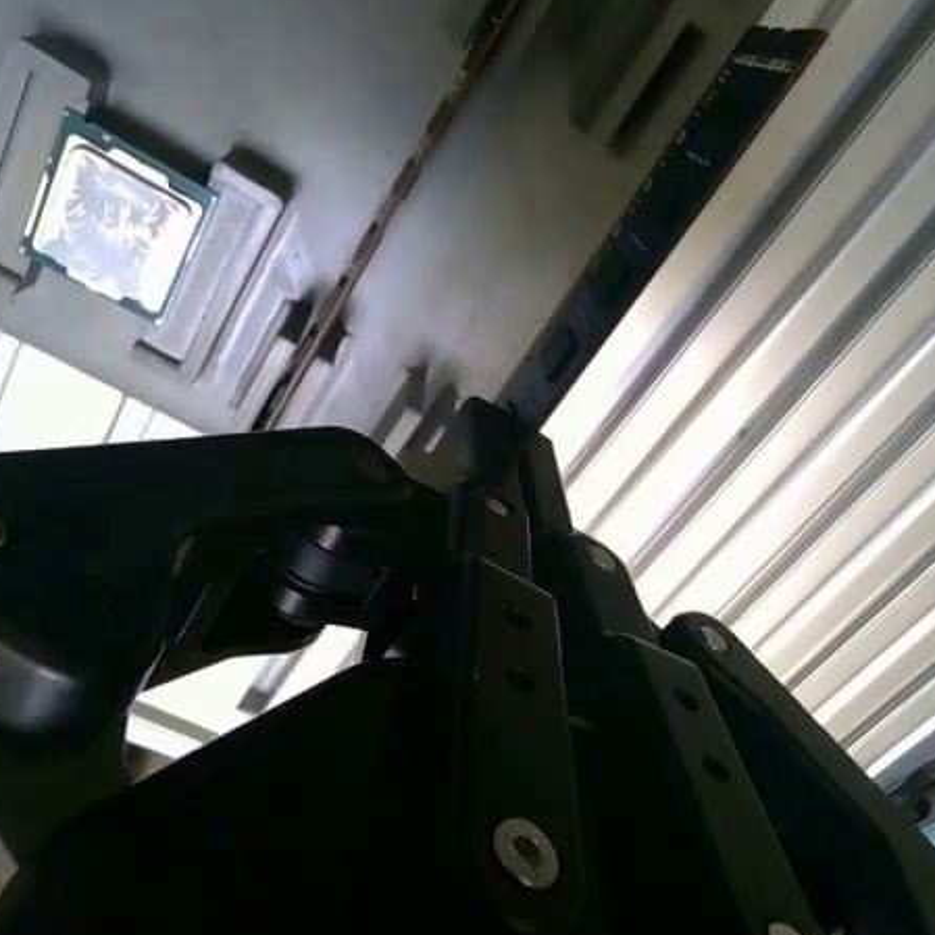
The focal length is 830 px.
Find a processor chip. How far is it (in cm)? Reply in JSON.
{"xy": [117, 213], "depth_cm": 19.1}
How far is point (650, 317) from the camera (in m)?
0.226
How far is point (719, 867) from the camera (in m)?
0.066
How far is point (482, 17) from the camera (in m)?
0.182
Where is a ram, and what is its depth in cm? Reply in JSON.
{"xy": [677, 213], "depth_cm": 13.4}
